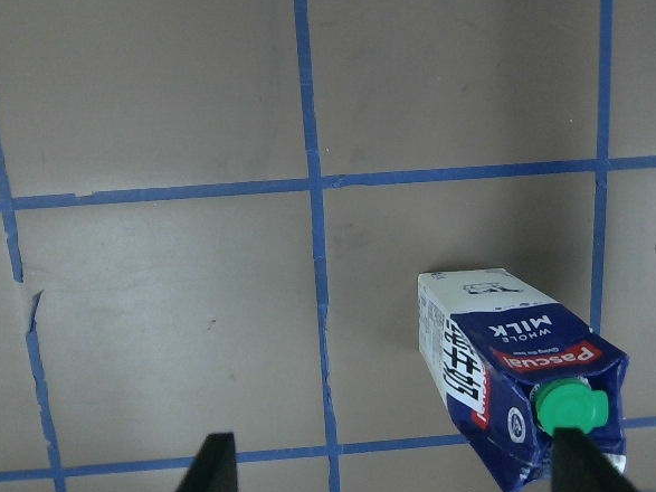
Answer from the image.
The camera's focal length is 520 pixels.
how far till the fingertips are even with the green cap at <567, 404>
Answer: 0.095 m
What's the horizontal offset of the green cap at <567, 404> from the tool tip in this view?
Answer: right: 0.095 m
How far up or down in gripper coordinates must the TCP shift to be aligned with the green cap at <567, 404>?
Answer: down: 0.028 m
